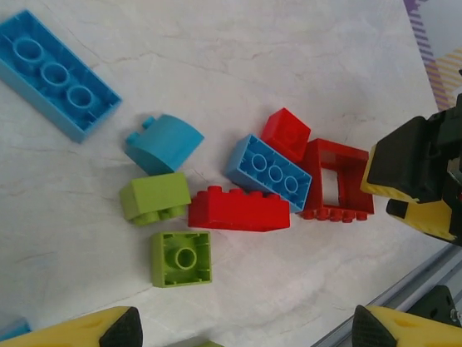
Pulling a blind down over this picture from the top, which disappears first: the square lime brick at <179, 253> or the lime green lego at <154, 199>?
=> the lime green lego
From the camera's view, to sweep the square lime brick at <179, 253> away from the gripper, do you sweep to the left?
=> yes
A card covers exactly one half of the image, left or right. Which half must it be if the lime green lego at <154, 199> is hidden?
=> left
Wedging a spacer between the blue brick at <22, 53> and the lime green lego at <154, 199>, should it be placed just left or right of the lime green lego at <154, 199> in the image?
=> left
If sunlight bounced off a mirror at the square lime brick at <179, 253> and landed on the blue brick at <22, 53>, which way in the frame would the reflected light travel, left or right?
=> left
